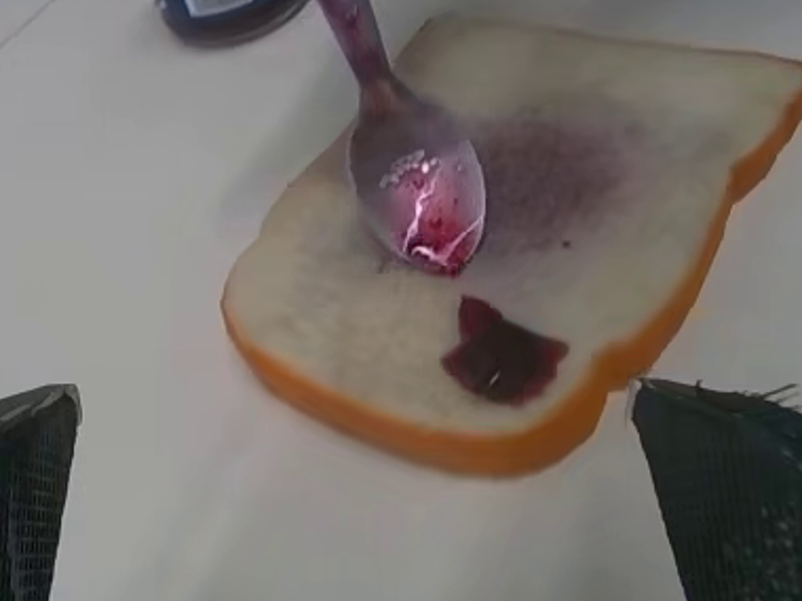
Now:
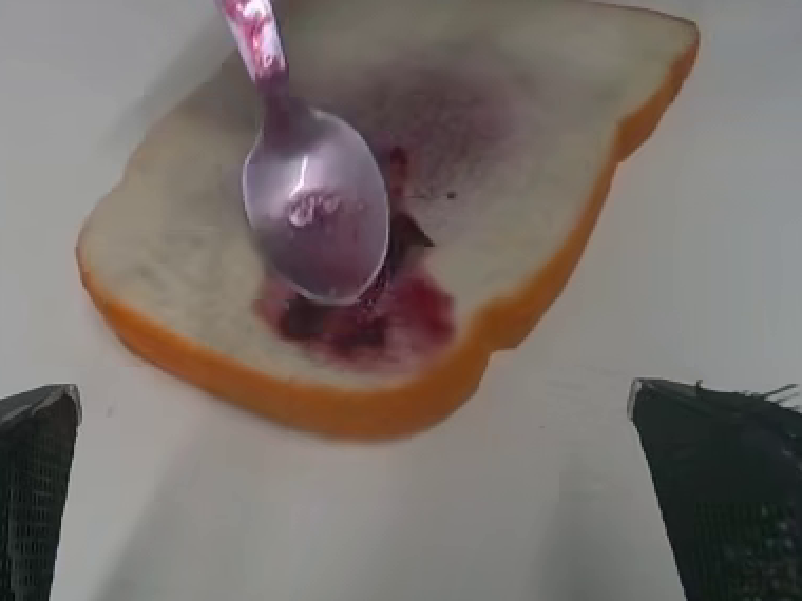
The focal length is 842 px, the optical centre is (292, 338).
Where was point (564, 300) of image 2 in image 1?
[679, 342]
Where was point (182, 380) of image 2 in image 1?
[319, 421]
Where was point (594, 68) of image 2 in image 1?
[705, 114]
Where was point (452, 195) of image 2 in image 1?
[567, 243]
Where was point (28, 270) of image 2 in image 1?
[177, 321]
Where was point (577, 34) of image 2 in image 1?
[687, 81]
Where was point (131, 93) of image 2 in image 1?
[263, 153]
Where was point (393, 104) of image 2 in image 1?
[508, 157]
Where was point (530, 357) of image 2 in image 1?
hidden
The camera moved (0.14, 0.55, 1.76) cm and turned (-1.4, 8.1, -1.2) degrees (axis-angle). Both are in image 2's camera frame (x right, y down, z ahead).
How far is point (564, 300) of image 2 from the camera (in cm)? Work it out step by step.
Match in image 1: (679, 342)
Lens distortion: small
With the camera's turn undone = (679, 342) rotated by (1.4, -8.1, 1.2) degrees = (543, 328)
Shift in y = 328 - 300 = 28 px
Pixels from centre = 328 - 338 = -10 px
Depth = (focal length * move down - pixels from centre * move ahead) / shift = (842 * 0.55 - (-10) * 1.76) / 28 = (463.1 - (-17.6)) / 28 = 480.7 / 28 = 17.2 cm
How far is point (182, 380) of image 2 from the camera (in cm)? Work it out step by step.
Match in image 1: (319, 421)
Lens distortion: small
With the camera's turn undone = (319, 421) rotated by (1.4, -8.1, 1.2) degrees = (198, 400)
Shift in y = 400 - 380 = 20 px
Pixels from centre = 400 - 338 = 62 px
Depth = (focal length * move down - pixels from centre * move ahead) / shift = (842 * 0.55 - 62 * 1.76) / 20 = (463.1 - 109.12) / 20 = 353.98 / 20 = 17.7 cm
